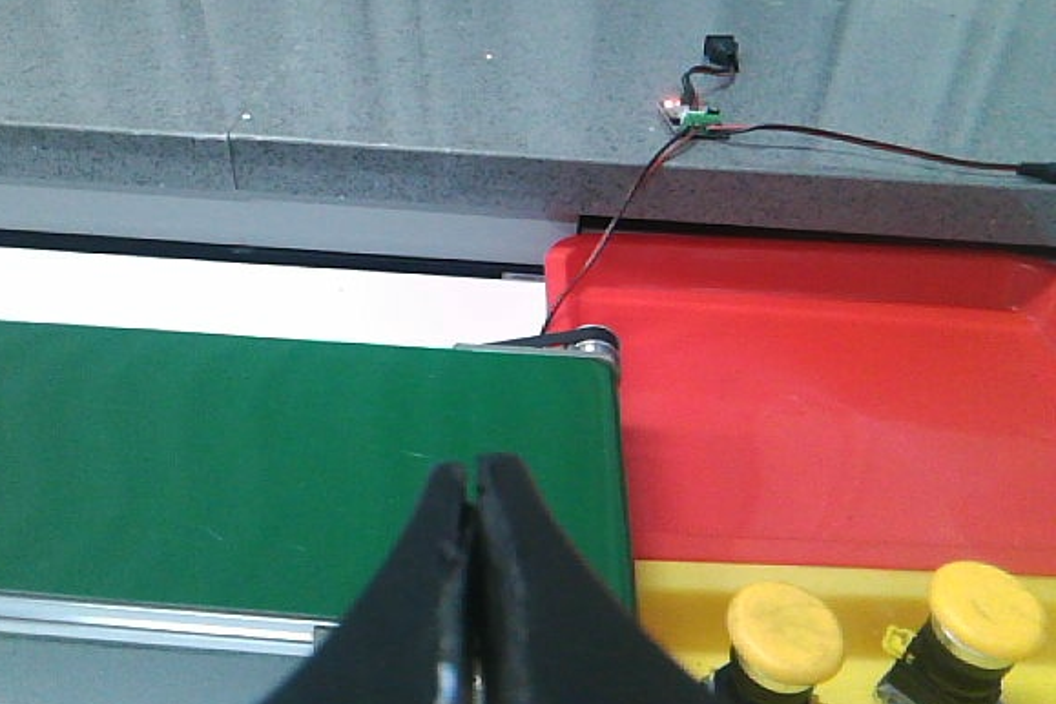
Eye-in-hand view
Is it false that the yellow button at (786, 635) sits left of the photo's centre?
yes
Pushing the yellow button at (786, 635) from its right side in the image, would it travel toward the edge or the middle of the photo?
the middle
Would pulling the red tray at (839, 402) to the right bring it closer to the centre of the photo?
no
